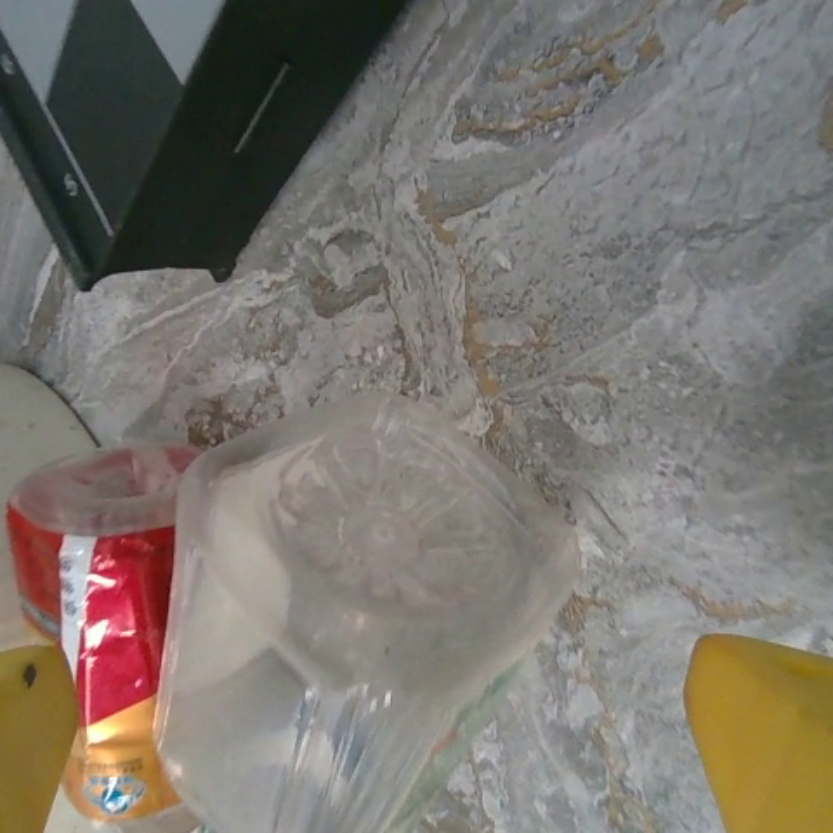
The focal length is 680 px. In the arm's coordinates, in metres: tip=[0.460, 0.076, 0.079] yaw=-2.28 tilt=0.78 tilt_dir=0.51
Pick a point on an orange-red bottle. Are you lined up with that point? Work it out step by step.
Orange-red bottle: pixel (101, 609)
Going straight down, the gripper lands at: (437, 639)
Gap right in the image ~ -0.095 m
Gap up in the image ~ -0.023 m, ignoring height (the point only appears above the landing spot because of the viewpoint)
Image right, in the arm's axes = (cos(yaw), sin(yaw)) = (cos(-2.28), sin(-2.28)) = (-0.651, -0.759)
Image up, in the arm's axes = (-sin(yaw), cos(yaw)) = (0.759, -0.651)
Move = gap right * image right + gap up * image up = -0.095 * (-0.651, -0.759) + (-0.023) * (0.759, -0.651) = (0.044, 0.087) m
Goal = tip + move = (0.460, 0.076) + (0.044, 0.087) = (0.504, 0.163) m
Length of the move = sqrt(0.044**2 + 0.087**2) = 0.097 m
Lined up (within 0.02 m)? 0.097 >= 0.02, so no
